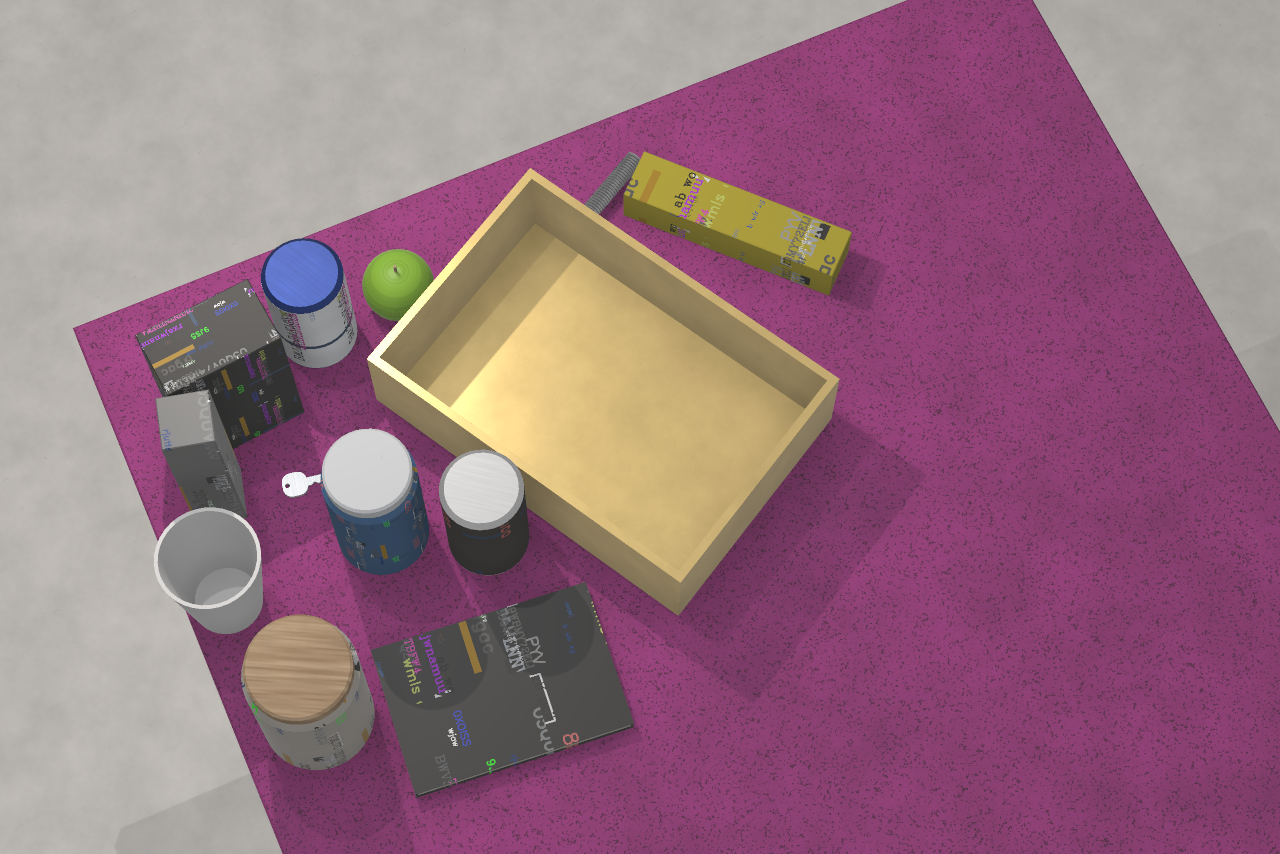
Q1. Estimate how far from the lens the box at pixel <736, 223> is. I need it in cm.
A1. 216cm

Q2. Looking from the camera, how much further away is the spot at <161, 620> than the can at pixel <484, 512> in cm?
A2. 87cm

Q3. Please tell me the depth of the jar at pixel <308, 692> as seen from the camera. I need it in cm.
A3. 191cm

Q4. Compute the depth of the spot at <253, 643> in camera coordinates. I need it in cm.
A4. 192cm

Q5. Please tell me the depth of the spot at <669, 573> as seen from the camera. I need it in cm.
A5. 200cm

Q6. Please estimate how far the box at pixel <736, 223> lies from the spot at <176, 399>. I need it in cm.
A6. 50cm

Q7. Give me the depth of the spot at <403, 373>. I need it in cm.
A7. 214cm

